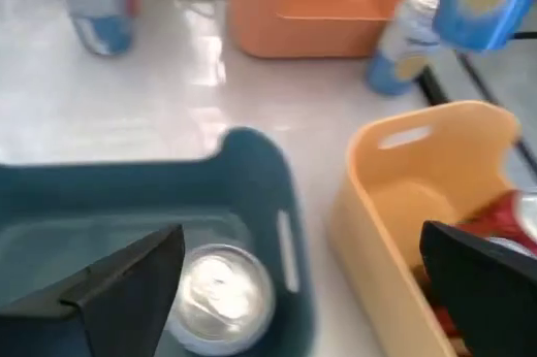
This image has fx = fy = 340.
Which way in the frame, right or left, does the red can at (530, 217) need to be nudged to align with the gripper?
left
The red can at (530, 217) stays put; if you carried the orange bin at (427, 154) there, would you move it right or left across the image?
right
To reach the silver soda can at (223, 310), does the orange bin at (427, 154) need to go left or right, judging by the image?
left
